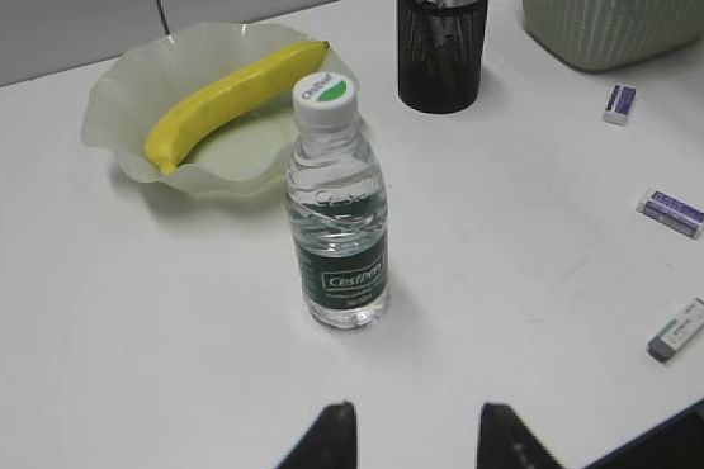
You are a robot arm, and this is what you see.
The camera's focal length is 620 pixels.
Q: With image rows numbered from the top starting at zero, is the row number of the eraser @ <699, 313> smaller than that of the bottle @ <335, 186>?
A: no
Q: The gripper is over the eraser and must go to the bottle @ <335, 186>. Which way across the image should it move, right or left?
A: left
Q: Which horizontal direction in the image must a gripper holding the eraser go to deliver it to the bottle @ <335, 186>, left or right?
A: left
